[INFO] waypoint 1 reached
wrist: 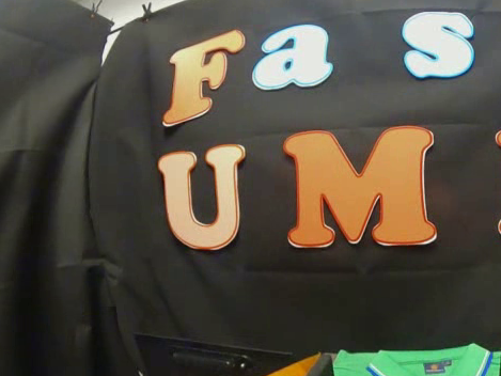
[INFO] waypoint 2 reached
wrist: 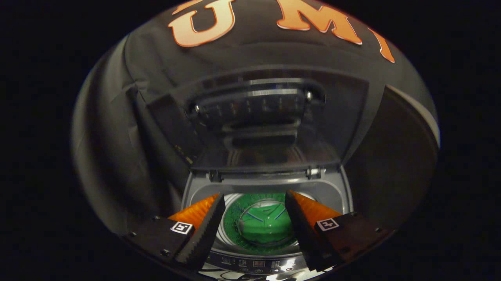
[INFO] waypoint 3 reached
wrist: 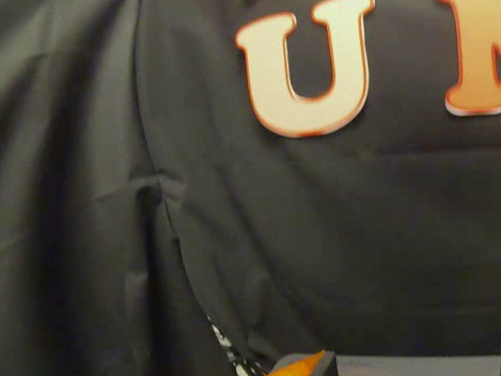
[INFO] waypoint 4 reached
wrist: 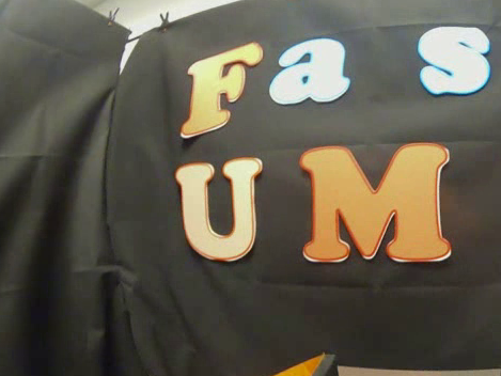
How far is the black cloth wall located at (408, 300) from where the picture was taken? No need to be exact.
0.67 meters
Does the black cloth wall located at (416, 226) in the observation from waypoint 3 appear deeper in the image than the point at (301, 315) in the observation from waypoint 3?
no
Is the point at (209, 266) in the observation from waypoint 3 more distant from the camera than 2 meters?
no
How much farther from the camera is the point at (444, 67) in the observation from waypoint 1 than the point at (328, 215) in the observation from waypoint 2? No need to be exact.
0.68 meters
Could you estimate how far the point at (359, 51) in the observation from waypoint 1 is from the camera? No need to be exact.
0.86 meters
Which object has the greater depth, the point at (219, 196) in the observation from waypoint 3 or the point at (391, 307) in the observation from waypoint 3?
the point at (219, 196) in the observation from waypoint 3
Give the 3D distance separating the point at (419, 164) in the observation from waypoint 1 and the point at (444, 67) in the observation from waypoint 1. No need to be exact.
0.32 meters
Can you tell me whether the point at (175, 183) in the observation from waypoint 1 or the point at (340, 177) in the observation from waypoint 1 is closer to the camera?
the point at (340, 177) in the observation from waypoint 1
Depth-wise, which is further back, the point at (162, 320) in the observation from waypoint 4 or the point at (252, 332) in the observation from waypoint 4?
the point at (162, 320) in the observation from waypoint 4
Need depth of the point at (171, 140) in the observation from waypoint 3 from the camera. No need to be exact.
0.79 meters
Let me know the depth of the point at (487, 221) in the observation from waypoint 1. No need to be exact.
0.68 meters
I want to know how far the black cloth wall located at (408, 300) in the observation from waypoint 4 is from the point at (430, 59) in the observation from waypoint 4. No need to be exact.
0.67 meters
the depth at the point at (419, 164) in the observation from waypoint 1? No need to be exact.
0.75 meters
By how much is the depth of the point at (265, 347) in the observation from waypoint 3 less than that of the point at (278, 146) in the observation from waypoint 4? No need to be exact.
0.13 meters
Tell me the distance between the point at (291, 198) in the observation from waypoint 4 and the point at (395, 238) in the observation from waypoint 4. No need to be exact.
0.26 meters
